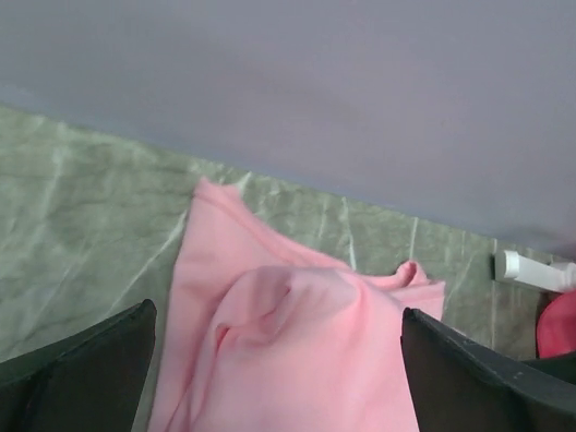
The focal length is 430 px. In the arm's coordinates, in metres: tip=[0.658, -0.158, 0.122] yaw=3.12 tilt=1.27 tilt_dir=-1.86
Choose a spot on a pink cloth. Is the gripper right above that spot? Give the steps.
Pink cloth: at (285, 422)
Where the gripper would land: (164, 337)
Offset right in the image: about 0.075 m
Offset up in the image: about -0.043 m
Image right, in the arm's axes = (cos(yaw), sin(yaw)) = (cos(3.12), sin(3.12)) = (-1.000, 0.022)
Image up, in the arm's axes = (-sin(yaw), cos(yaw)) = (-0.022, -1.000)
Move = offset right * image right + offset up * image up = 0.075 * (-1.000, 0.022) + (-0.043) * (-0.022, -1.000) = (-0.074, 0.045) m
New position = tip + move = (0.658, -0.158) + (-0.074, 0.045) = (0.584, -0.113) m
Length of the move = sqrt((-0.074)^2 + 0.045^2) = 0.087 m
Lined up (within 0.02 m)? 0.087 >= 0.02, so no
